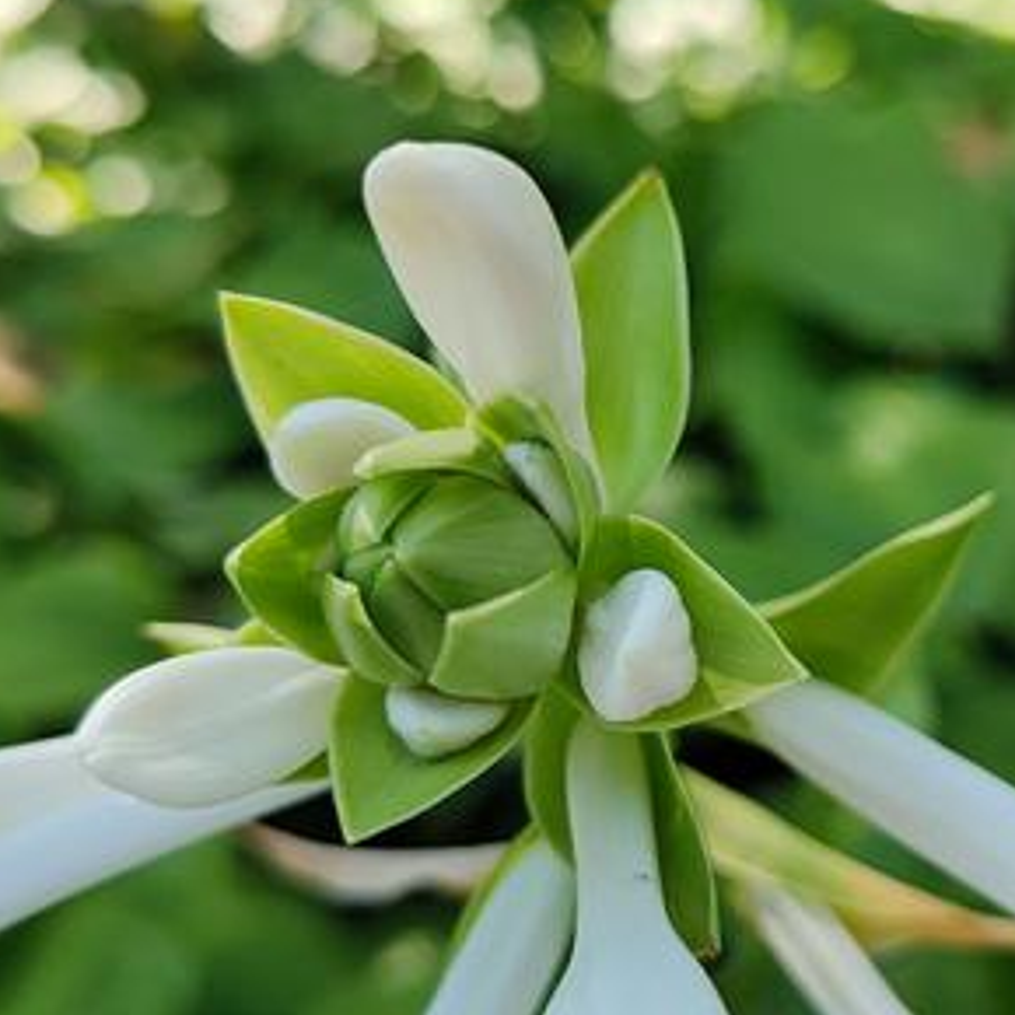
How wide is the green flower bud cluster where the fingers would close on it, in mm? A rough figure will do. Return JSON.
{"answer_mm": 23}
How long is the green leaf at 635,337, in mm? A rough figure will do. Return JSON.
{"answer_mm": 31}
